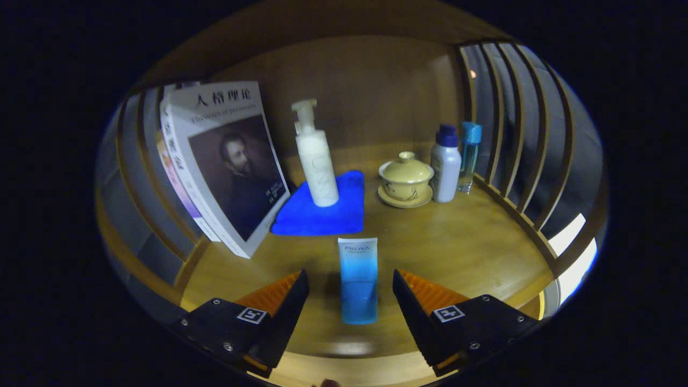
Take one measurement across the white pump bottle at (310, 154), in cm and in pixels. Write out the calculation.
Real span: about 4.0 cm
Edge pixels: (299, 157), (329, 150)
Span in pixels = sqrt((329 - 299)^2 + (157 - 150)^2) = 31 px
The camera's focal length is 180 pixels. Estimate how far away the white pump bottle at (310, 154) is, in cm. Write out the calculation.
Depth = focal length * real span / span in pixels = 180 * 4.0 / 31 = 23.2 cm
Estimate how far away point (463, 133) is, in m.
0.23
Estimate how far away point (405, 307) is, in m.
0.10
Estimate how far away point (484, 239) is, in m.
0.18
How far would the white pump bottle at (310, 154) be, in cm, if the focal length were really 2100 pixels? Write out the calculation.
Depth = focal length * real span / span in pixels = 2100 * 4.0 / 31 = 271.0 cm
